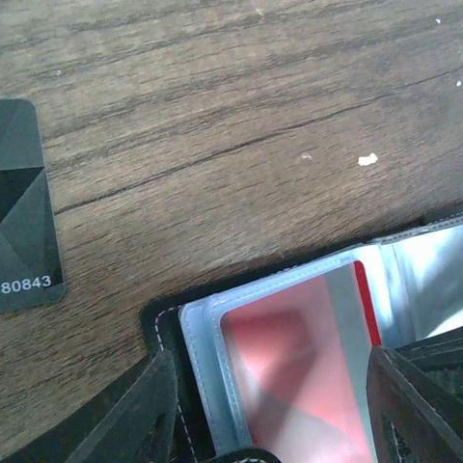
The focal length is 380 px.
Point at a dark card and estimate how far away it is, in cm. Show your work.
Pixel: (10, 270)
Opposite edges: (11, 100), (11, 310)
Apparent size = 310 - 100 = 210 px
True size ~ 5.4 cm
Distance from the camera = focal length * true size / apparent size = 380 * 5.4 / 210 = 9.8 cm
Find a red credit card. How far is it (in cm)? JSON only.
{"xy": [299, 342], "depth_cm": 11.3}
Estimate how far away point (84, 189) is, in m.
0.10
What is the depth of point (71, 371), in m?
0.10
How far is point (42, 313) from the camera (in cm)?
9.7
